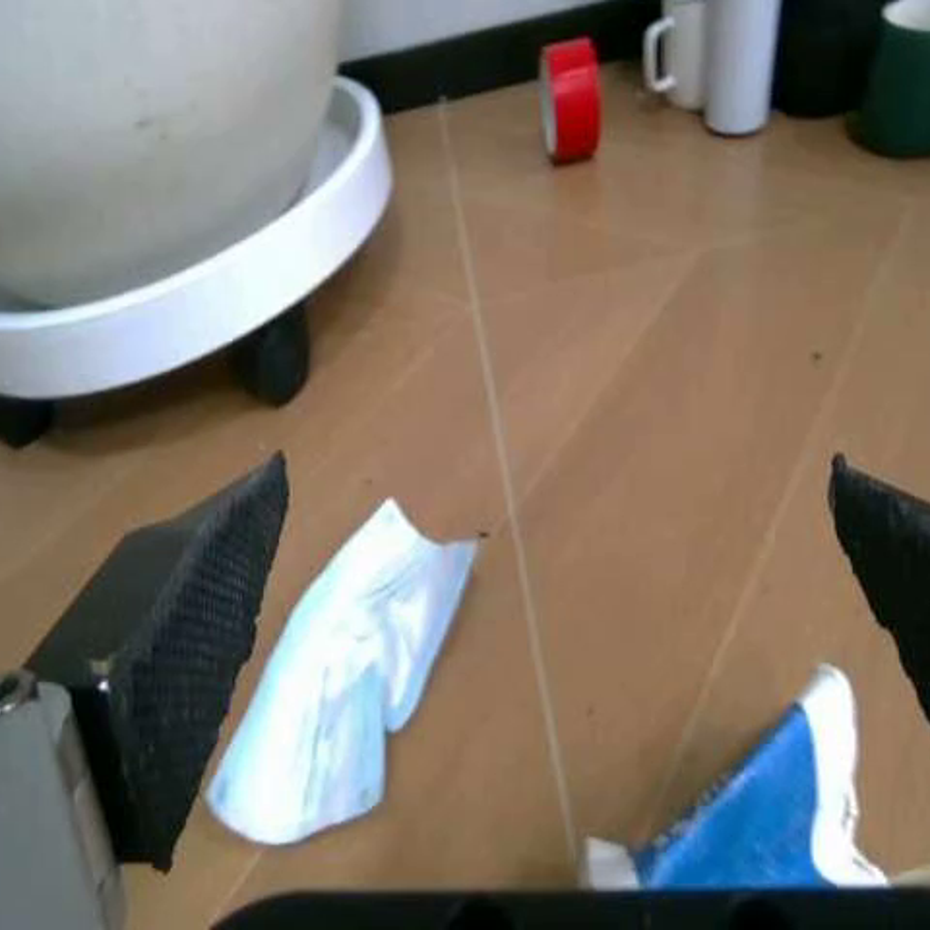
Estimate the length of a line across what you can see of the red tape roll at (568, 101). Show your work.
Actual size ≈ 6.3 cm
Opposite edges: (541, 101), (599, 101)
Apparent size = 599 − 541 = 58 px
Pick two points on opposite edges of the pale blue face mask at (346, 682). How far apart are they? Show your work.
Actual size ≈ 7.7 cm
Opposite edges: (276, 649), (411, 712)
Apparent size = √((411 − 276)² + (712 − 649)²) = 149 px
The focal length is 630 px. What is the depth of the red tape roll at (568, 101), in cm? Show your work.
Depth = focal length × actual size ÷ apparent size = 630 × 6.3 ÷ 58 = 68.4 cm
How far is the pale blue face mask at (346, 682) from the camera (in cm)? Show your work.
Depth = focal length × actual size ÷ apparent size = 630 × 7.7 ÷ 149 = 32.6 cm
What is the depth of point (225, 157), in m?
0.425
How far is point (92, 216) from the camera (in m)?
0.401
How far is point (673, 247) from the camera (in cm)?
57.5
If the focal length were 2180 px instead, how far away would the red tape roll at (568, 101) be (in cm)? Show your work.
Depth = focal length × actual size ÷ apparent size = 2180 × 6.3 ÷ 58 = 236.8 cm
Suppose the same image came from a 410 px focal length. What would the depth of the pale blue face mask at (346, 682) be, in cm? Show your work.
Depth = focal length × actual size ÷ apparent size = 410 × 7.7 ÷ 149 = 21.2 cm
